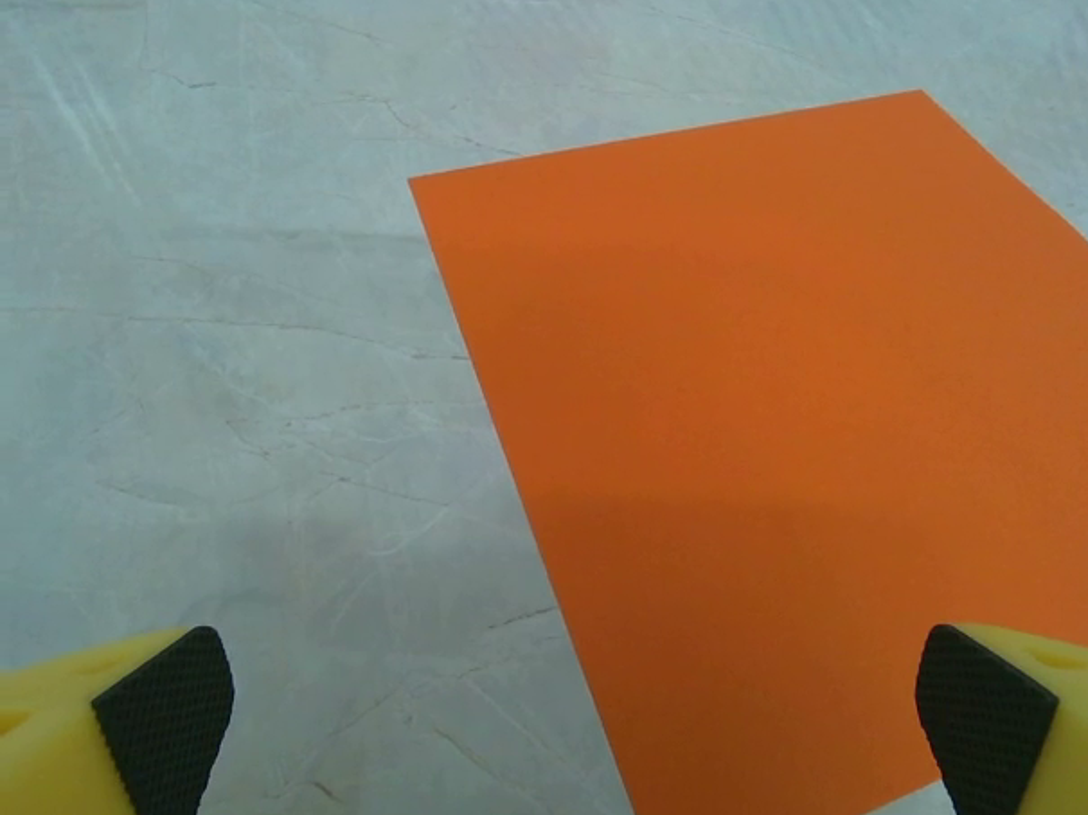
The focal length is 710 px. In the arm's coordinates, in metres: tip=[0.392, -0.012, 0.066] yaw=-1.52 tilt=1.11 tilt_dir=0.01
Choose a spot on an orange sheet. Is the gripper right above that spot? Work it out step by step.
Orange sheet: pixel (817, 385)
Where the gripper would land: (551, 744)
Offset right in the image: about 0.068 m
Offset up in the image: about 0.085 m
Image right, in the arm's axes = (cos(yaw), sin(yaw)) = (cos(-1.52), sin(-1.52)) = (0.051, -0.999)
Image up, in the arm's axes = (-sin(yaw), cos(yaw)) = (0.999, 0.051)
Move = offset right * image right + offset up * image up = 0.068 * (0.051, -0.999) + 0.085 * (0.999, 0.051) = (0.088, -0.064) m
Target = tip + move = (0.392, -0.012) + (0.088, -0.064) = (0.480, -0.076) m
Distance to move = sqrt(0.088^2 + (-0.064)^2) = 0.109 m
Lined up (within 0.02 m)? 0.109 >= 0.02, so no
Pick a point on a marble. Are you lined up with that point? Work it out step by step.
Marble: pixel (249, 439)
Where the gripper would land: (551, 744)
Offset right in the image: about -0.071 m
Offset up in the image: about 0.064 m
Image right, in the arm's axes = (cos(yaw), sin(yaw)) = (cos(-1.52), sin(-1.52)) = (0.051, -0.999)
Image up, in the arm's axes = (-sin(yaw), cos(yaw)) = (0.999, 0.051)
Move = offset right * image right + offset up * image up = -0.071 * (0.051, -0.999) + 0.064 * (0.999, 0.051) = (0.060, 0.074) m
Target = tip + move = (0.392, -0.012) + (0.060, 0.074) = (0.452, 0.062) m
Distance to move = sqrt(0.060^2 + 0.074^2) = 0.095 m
Lined up (within 0.02 m)? 0.095 >= 0.02, so no
